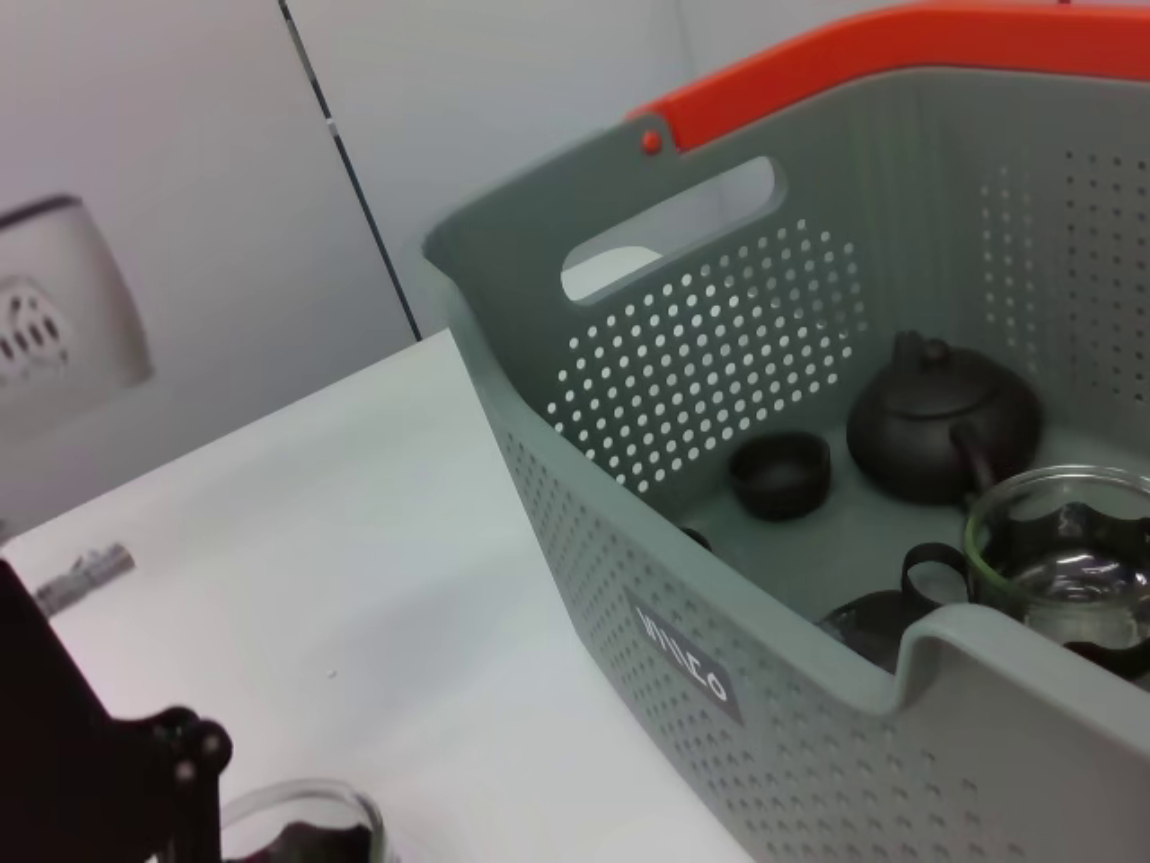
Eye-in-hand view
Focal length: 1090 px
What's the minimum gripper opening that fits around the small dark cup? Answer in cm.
4.6 cm
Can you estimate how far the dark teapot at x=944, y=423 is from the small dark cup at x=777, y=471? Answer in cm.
8.0 cm
